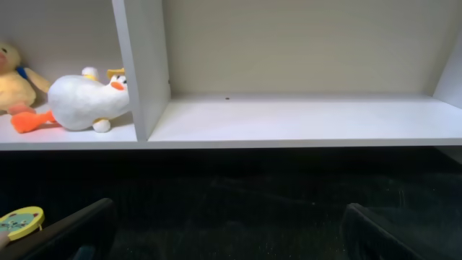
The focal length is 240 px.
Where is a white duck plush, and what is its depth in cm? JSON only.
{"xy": [87, 103], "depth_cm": 31.1}
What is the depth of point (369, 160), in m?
0.422
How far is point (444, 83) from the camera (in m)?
0.455
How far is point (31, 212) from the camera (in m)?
0.308
